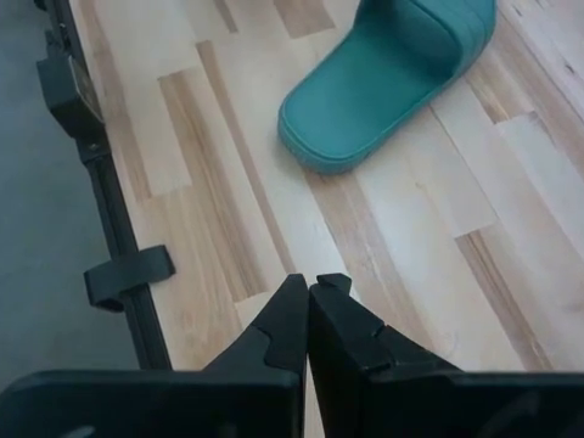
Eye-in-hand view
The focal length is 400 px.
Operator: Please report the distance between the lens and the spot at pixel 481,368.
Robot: It's about 28.7 cm away.
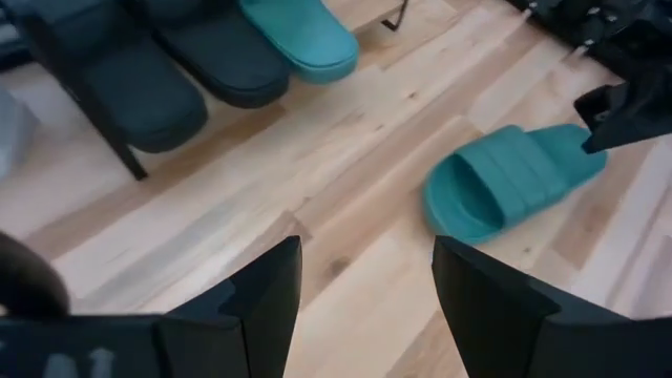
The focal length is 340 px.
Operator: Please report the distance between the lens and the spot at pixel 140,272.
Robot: It's about 30.0 cm away.
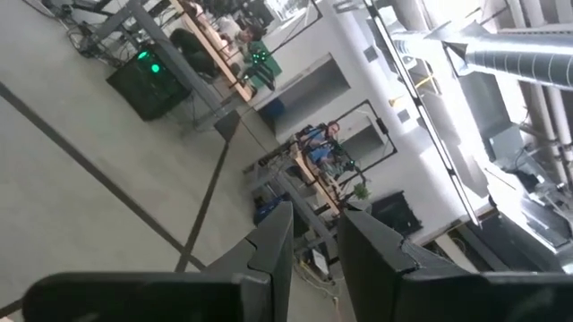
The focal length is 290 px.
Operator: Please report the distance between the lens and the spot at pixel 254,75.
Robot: It's about 302.1 cm away.
